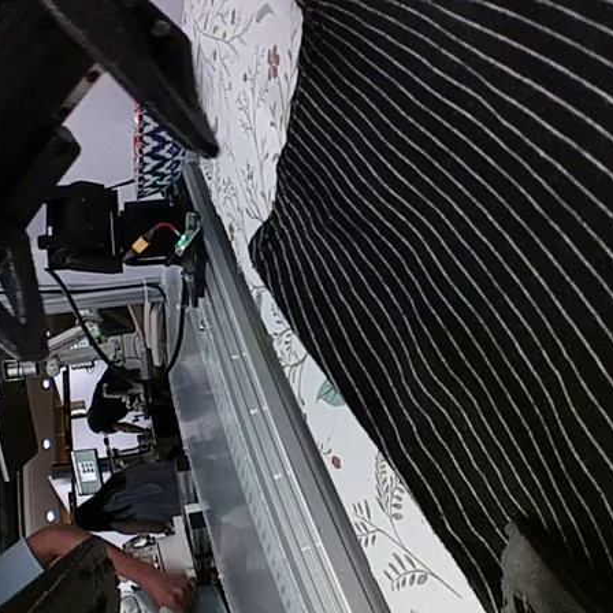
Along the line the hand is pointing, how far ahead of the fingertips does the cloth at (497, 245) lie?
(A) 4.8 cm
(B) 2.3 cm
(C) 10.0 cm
B
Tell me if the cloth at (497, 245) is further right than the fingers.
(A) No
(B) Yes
B
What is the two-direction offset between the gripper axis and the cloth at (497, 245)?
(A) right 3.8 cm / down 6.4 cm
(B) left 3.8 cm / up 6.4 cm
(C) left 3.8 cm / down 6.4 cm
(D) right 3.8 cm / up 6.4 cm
D
